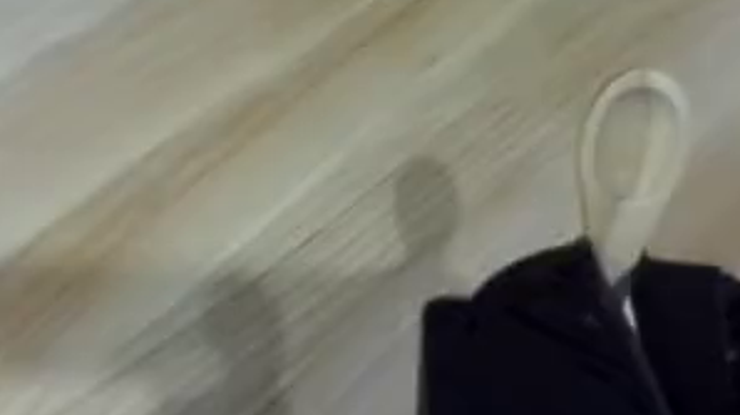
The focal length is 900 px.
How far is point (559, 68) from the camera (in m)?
0.373
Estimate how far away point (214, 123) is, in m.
0.322
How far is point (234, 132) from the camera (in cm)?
32.4
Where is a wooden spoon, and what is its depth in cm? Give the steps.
Pixel: (634, 157)
Edges: (578, 152), (671, 194)
Apparent size = sqrt((671 - 578)**2 + (194 - 152)**2) = 102 px
True size ~ 2.2 cm
Depth = focal length * true size / apparent size = 900 * 2.2 / 102 = 19.4 cm
